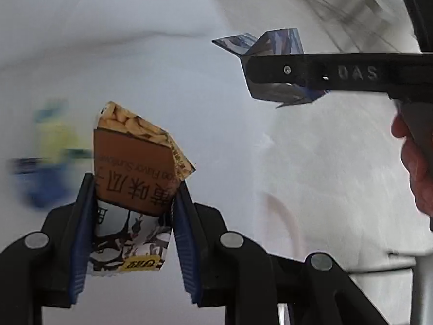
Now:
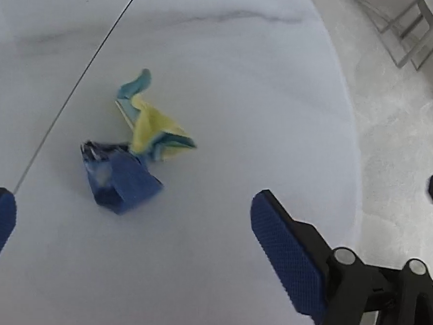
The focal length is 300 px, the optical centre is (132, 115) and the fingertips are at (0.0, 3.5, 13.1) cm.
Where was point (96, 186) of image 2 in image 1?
[31, 195]
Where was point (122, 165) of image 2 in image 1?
[47, 175]
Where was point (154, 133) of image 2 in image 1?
[62, 149]
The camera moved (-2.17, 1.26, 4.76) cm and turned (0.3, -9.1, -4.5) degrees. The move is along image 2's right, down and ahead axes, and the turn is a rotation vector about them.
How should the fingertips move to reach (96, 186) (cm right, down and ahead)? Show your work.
Match in image 1: (31, 195)
Lens distortion: too large to triangulate
Depth by eye: about 15.1 cm
Right of the camera = (x - centre x) * depth / focal length = (96 - 132) * 15.1 / 300 = -1.8 cm
Down from the camera = (y - centre y) * depth / focal length = (186 - 115) * 15.1 / 300 = 3.6 cm
From the fingertips = (right, down, depth) - fingertips = (-1.8, 3.6, 15.1) - (0.0, 3.5, 13.1) = (-1.8, 0.1, 2.0) cm
Between the fingers? no
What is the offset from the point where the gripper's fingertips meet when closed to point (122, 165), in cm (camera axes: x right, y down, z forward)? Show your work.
Match in image 1: (47, 175)
Lens distortion: too large to triangulate
Depth by eye: about 16.0 cm
Right of the camera = (x - centre x) * depth / focal length = (122 - 132) * 16.0 / 300 = -0.5 cm
Down from the camera = (y - centre y) * depth / focal length = (165 - 115) * 16.0 / 300 = 2.7 cm
From the fingertips = (right, down, depth) - fingertips = (-0.5, 2.7, 16.0) - (0.0, 3.5, 13.1) = (-0.5, -0.8, 2.9) cm
Between the fingers? no
